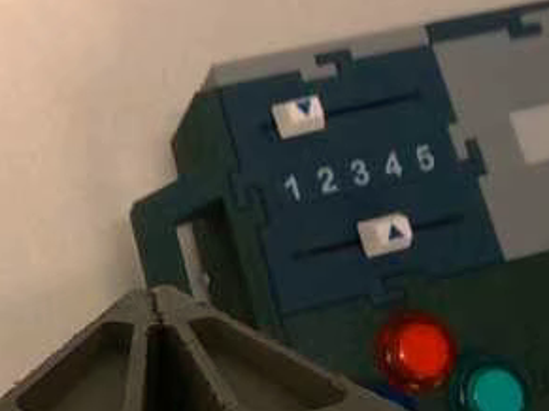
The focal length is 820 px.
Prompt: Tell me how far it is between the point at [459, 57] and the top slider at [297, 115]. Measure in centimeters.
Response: About 8.7 centimeters

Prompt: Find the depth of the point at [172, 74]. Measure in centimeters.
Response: About 43.3 centimeters

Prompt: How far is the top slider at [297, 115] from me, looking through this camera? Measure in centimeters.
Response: About 33.7 centimeters

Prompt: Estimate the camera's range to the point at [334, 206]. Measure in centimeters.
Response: About 34.8 centimeters

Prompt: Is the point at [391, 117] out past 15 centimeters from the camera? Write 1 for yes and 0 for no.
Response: 1

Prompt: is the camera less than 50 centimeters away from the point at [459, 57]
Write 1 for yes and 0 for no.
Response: 1

